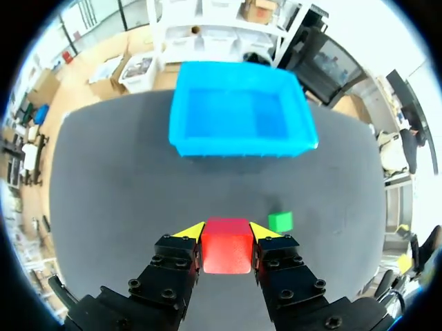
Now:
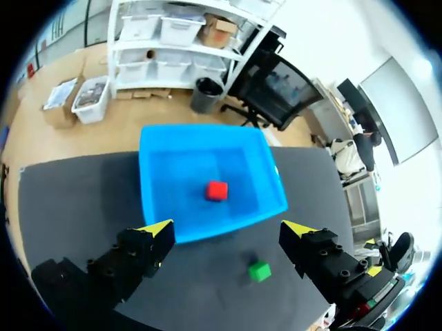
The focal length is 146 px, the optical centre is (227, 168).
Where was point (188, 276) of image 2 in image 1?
[200, 205]
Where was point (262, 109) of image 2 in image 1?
[311, 86]
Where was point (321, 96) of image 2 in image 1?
[367, 77]
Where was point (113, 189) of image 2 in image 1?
[150, 116]
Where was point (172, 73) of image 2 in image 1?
[219, 47]
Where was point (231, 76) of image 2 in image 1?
[278, 52]
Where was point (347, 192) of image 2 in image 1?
[387, 192]
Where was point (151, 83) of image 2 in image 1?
[199, 56]
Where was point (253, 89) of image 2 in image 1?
[300, 64]
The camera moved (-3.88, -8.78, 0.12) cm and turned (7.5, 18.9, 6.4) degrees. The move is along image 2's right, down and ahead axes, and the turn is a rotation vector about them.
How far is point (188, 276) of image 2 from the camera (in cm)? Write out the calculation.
In image 1: (200, 205)
Lens distortion: too large to triangulate
Estimated depth ~ 19.0 cm
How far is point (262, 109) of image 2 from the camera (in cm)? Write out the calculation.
In image 1: (311, 86)
Lens distortion: too large to triangulate
Estimated depth ~ 102.7 cm
